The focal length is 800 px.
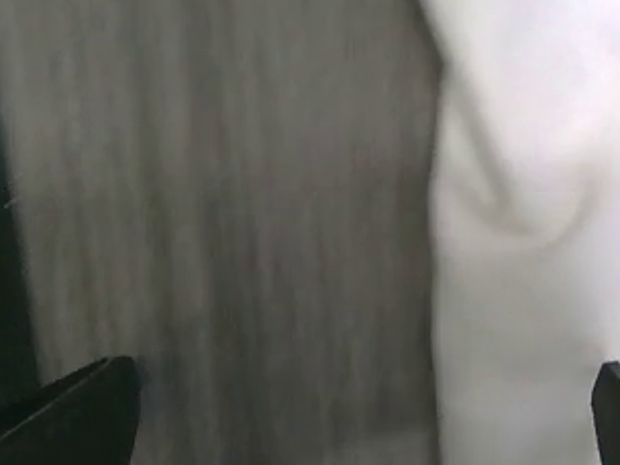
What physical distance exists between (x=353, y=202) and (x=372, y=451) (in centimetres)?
5.4

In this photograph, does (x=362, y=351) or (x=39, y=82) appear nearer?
(x=39, y=82)

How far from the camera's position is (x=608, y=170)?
15.4 cm

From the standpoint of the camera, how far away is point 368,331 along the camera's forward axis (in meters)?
0.17

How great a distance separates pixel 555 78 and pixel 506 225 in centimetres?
2.9

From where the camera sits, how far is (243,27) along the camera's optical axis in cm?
15.1

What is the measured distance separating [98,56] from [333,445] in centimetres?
9.0

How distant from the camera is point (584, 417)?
0.498 ft

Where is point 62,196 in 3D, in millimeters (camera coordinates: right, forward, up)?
(-44, 148, 6)

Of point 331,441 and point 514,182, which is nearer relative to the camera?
point 514,182

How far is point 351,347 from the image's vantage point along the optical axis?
0.17 m

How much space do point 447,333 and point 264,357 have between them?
37 millimetres

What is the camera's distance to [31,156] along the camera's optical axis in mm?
146

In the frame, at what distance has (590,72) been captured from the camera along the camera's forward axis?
0.15m

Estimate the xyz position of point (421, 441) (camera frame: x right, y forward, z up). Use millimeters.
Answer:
(25, 172, -46)

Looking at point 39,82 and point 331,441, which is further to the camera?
point 331,441

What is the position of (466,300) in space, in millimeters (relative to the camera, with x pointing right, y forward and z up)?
(31, 156, -14)

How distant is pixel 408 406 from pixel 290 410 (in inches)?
1.03

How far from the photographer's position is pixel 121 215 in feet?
0.49

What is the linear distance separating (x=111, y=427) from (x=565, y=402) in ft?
0.28

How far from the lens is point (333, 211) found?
16.0 centimetres
